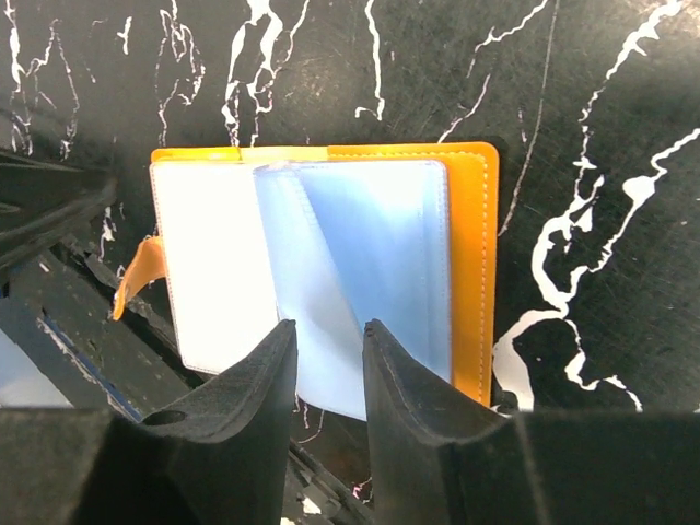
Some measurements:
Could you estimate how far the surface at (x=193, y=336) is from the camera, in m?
0.220 m.
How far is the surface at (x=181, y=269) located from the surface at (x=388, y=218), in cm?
10.5 cm.
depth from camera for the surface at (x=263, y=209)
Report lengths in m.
0.178 m.
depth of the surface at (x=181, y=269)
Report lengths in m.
0.212 m.
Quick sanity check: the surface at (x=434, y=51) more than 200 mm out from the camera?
No.
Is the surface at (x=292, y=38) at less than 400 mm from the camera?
Yes.
